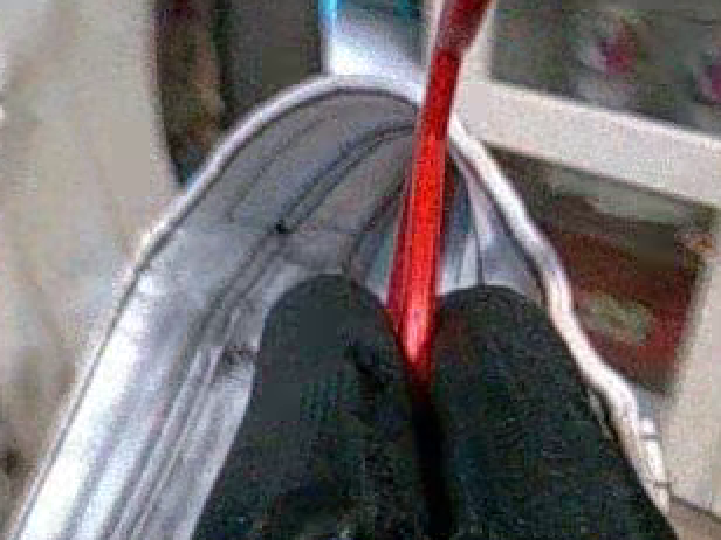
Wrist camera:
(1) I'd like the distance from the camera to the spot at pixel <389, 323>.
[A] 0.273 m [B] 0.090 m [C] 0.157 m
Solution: B
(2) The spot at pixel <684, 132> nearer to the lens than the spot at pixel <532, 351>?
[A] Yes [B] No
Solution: B
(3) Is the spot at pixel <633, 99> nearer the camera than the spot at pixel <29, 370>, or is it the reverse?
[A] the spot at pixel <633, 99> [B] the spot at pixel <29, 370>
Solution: B
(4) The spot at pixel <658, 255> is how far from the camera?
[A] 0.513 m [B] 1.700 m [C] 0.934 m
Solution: C
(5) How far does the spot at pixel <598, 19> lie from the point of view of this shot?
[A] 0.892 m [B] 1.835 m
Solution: A
